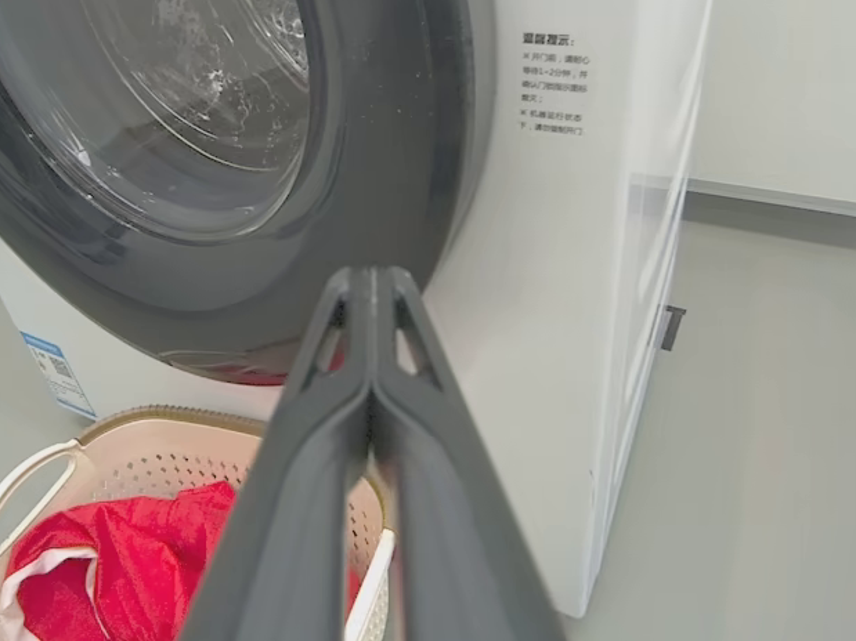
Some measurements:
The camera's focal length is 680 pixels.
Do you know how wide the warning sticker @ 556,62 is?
Approximately 3.4 cm.
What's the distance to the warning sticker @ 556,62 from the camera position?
Approximately 33.0 cm.
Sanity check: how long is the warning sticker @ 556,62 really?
Approximately 5.0 cm.
